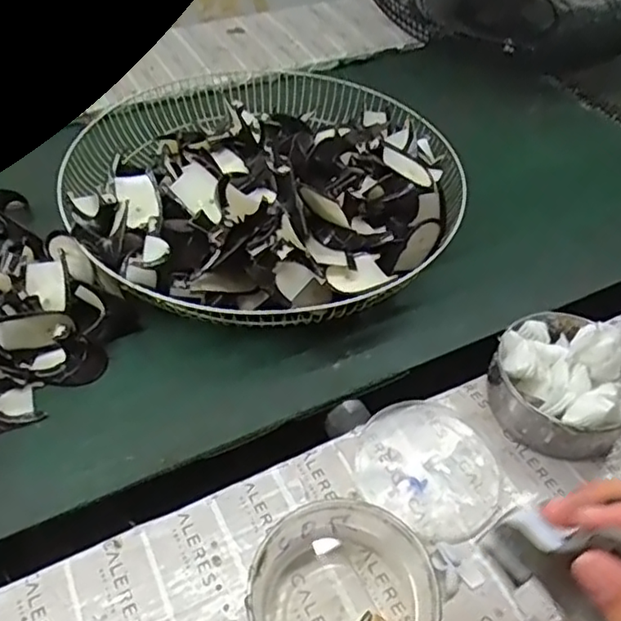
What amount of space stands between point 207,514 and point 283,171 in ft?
1.04

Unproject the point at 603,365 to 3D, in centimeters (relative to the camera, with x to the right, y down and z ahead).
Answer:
(23.5, 4.4, 50.3)

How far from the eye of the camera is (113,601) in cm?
43.8

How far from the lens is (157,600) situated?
17.28 inches

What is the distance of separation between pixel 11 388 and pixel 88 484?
0.13m

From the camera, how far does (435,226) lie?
607 millimetres

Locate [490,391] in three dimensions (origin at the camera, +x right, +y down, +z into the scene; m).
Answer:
(0.162, 0.073, 0.565)

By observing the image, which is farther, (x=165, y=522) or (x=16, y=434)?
(x=16, y=434)

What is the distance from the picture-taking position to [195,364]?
0.61 metres

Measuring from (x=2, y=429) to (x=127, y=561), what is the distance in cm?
18.2

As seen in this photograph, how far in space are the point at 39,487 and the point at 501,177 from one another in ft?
2.60

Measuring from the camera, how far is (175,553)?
46.1cm

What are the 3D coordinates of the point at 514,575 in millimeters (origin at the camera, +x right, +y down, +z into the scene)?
(85, 111, 262)

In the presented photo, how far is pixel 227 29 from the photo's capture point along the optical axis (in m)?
1.07

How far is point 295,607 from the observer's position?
431 millimetres

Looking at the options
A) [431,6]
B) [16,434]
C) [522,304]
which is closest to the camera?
[16,434]

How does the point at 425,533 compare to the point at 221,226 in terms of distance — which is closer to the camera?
the point at 425,533

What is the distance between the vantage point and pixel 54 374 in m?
0.58

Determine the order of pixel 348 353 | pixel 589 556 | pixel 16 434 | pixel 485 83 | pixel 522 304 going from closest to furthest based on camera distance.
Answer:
pixel 589 556 < pixel 16 434 < pixel 348 353 < pixel 522 304 < pixel 485 83

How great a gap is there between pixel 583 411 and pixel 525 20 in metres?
0.90

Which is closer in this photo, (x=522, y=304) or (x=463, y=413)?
(x=463, y=413)

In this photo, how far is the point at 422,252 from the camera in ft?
2.04

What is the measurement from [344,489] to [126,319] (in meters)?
0.28
